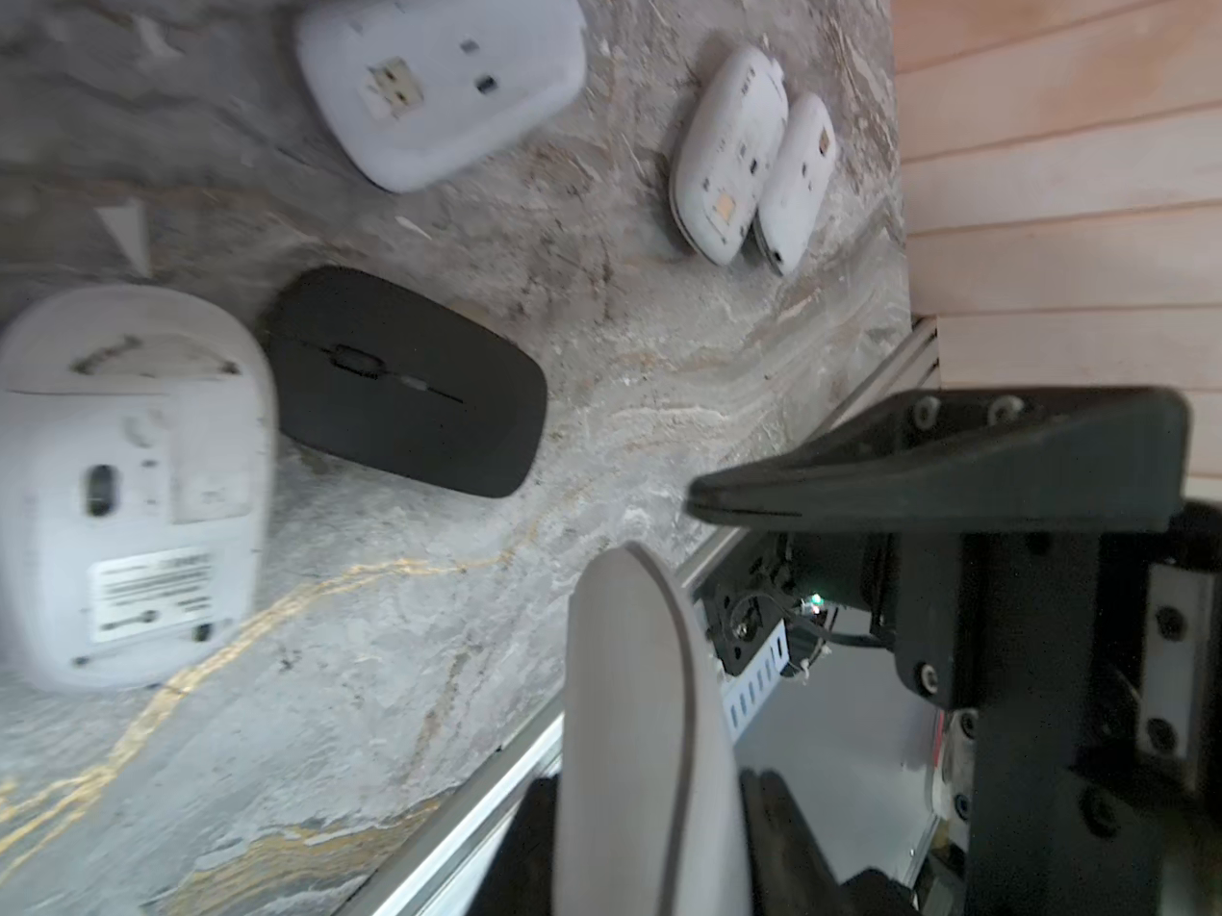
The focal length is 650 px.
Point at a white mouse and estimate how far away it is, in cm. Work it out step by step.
Position in the image: (738, 122)
Edge pixels: (693, 246), (763, 54)
Size in pixels = sqrt((763 - 693)^2 + (246 - 54)^2) = 204 px
True size: about 11.0 cm
Depth = focal length * true size / size in pixels = 650 * 11.0 / 204 = 35.0 cm
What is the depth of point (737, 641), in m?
0.398
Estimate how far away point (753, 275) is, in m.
0.402
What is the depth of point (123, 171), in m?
0.173
